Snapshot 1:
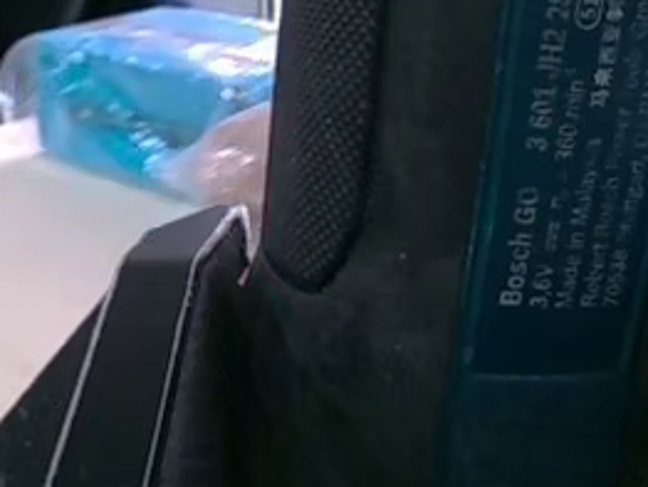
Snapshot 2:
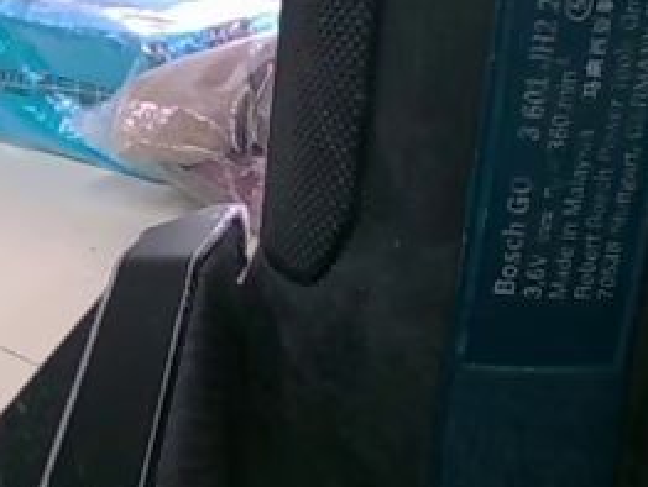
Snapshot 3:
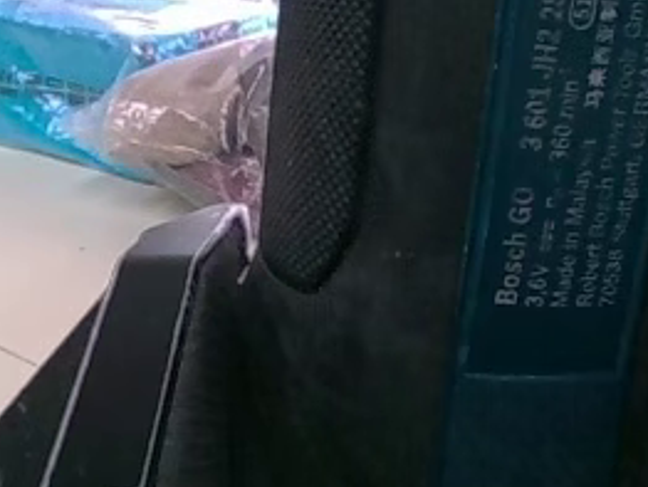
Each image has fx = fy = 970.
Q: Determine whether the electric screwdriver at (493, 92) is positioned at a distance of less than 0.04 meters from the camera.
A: nope
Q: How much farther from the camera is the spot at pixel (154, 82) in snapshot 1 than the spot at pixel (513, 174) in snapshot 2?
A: 0.561 meters
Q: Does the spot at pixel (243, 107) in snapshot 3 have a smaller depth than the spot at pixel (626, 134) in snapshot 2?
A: nope
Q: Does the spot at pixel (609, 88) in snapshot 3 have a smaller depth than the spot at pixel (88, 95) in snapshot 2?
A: yep
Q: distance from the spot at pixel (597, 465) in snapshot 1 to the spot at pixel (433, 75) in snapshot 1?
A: 0.033 meters
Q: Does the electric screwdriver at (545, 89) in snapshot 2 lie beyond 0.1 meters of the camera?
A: nope
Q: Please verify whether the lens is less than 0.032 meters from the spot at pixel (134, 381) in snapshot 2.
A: nope
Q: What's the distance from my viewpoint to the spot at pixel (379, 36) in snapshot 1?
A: 0.065 meters
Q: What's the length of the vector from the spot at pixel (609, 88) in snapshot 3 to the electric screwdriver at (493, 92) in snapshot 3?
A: 0.008 meters
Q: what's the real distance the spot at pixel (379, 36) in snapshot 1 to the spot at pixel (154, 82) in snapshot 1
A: 0.582 meters
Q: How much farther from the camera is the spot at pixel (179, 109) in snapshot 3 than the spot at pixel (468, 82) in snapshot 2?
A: 0.412 meters
